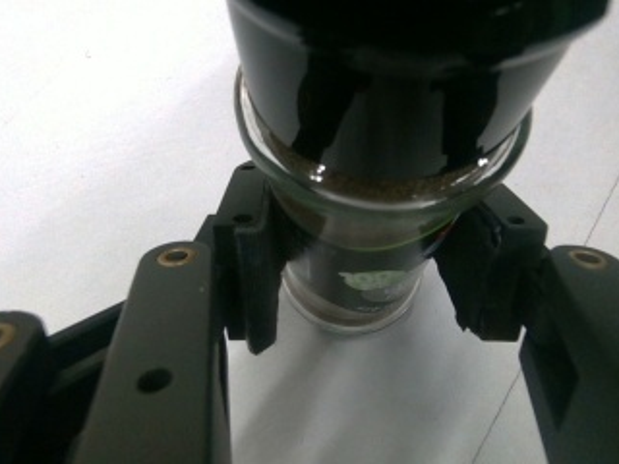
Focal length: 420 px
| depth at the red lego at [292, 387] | Not in view |
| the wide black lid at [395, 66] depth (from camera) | 3.0 centimetres |
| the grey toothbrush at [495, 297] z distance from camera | Not in the image |
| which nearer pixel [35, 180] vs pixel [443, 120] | Pixel [443, 120] |
